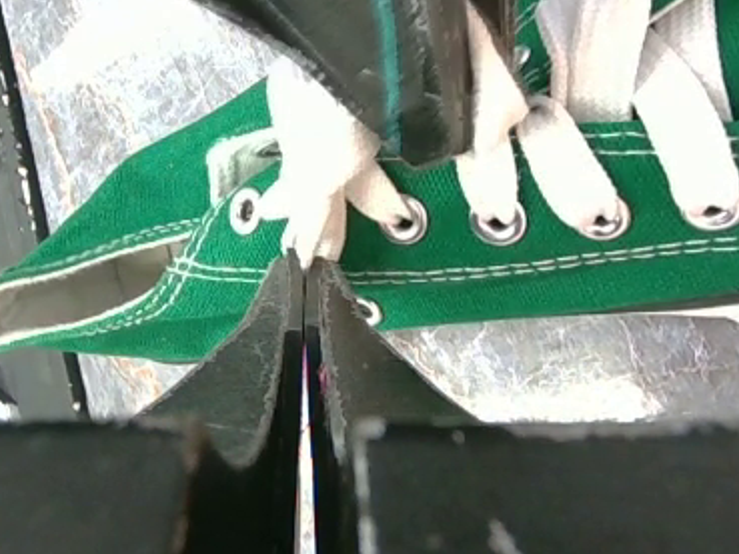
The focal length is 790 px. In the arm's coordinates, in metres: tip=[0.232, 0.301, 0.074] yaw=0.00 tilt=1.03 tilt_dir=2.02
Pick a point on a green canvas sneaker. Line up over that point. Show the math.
Green canvas sneaker: pixel (715, 131)
Where the gripper would land: (456, 255)
Error right in the image ~ 0.069 m
Error up in the image ~ 0.026 m
Image right, in the arm's axes = (cos(yaw), sin(yaw)) = (cos(0.00), sin(0.00)) = (1.000, 0.000)
Image up, in the arm's axes = (-sin(yaw), cos(yaw)) = (0.000, 1.000)
Move = error right * image right + error up * image up = 0.069 * (1.000, 0.000) + 0.026 * (0.000, 1.000) = (0.069, 0.026) m
Goal = tip + move = (0.232, 0.301) + (0.069, 0.026) = (0.301, 0.327) m
Distance to move = sqrt(0.069**2 + 0.026**2) = 0.074 m
Lined up already (within 0.02 m)? 0.074 >= 0.02, so no
